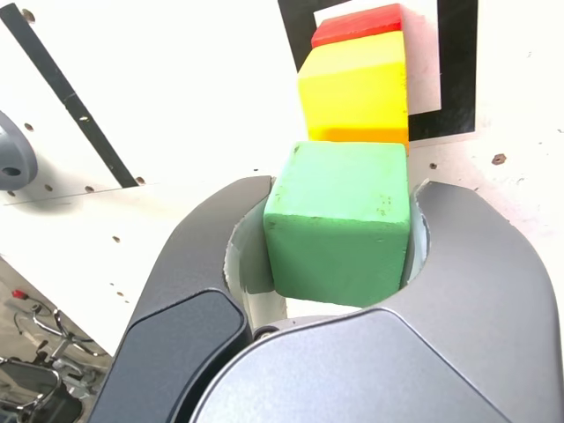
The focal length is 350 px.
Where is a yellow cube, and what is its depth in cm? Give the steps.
Position in the image: (355, 92)
Edges: (298, 91), (405, 87)
Size in pixels = sqrt((405 - 298)**2 + (91 - 87)**2) = 107 px
Real size ~ 3.9 cm
Distance = focal length * real size / size in pixels = 350 * 3.9 / 107 = 12.8 cm
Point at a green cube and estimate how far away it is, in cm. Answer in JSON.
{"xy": [339, 220], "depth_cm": 9.2}
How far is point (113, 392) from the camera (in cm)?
5.8
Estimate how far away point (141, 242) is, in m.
0.36
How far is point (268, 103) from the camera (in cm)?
22.8
